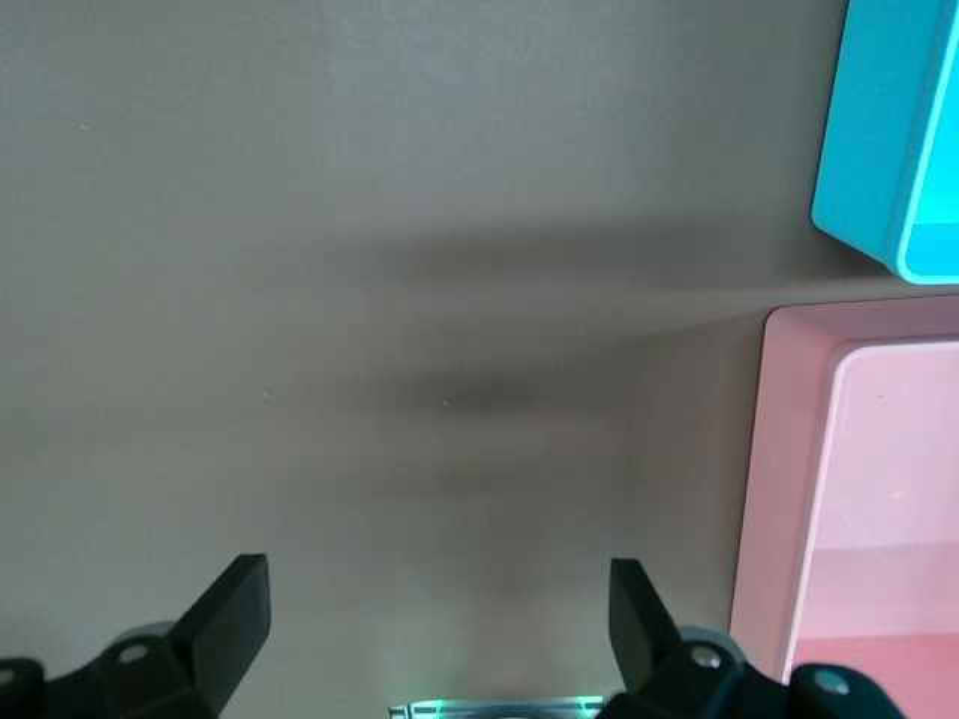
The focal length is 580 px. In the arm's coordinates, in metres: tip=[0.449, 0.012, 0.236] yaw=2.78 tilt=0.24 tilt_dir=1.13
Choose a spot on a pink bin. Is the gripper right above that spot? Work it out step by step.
Pink bin: at (847, 577)
Where the gripper would land: (469, 327)
Error right in the image ≈ 0.301 m
Error up in the image ≈ -0.212 m
Image right, in the arm's axes = (cos(yaw), sin(yaw)) = (cos(2.78), sin(2.78)) = (-0.935, 0.354)
Image up, in the arm's axes = (-sin(yaw), cos(yaw)) = (-0.354, -0.935)
Move = error right × image right + error up × image up = 0.301 × (-0.935, 0.354) + (-0.212) × (-0.354, -0.935) = (-0.206, 0.305) m
New position = tip + move = (0.449, 0.012) + (-0.206, 0.305) = (0.243, 0.317) m
Length of the move = √((-0.206)² + 0.305²) = 0.368 m
Lined up (within 0.02 m)? 0.368 ≥ 0.02, so no
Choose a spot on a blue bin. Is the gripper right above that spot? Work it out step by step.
Blue bin: at (887, 186)
Where the gripper would land: (469, 327)
Error right in the image ≈ 0.207 m
Error up in the image ≈ 0.094 m
Image right, in the arm's axes = (cos(yaw), sin(yaw)) = (cos(2.78), sin(2.78)) = (-0.935, 0.354)
Image up, in the arm's axes = (-sin(yaw), cos(yaw)) = (-0.354, -0.935)
Move = error right × image right + error up × image up = 0.207 × (-0.935, 0.354) + 0.094 × (-0.354, -0.935) = (-0.227, -0.015) m
New position = tip + move = (0.449, 0.012) + (-0.227, -0.015) = (0.222, -0.003) m
Length of the move = √((-0.227)² + (-0.015)²) = 0.227 m
Lined up (within 0.02 m)? 0.227 ≥ 0.02, so no
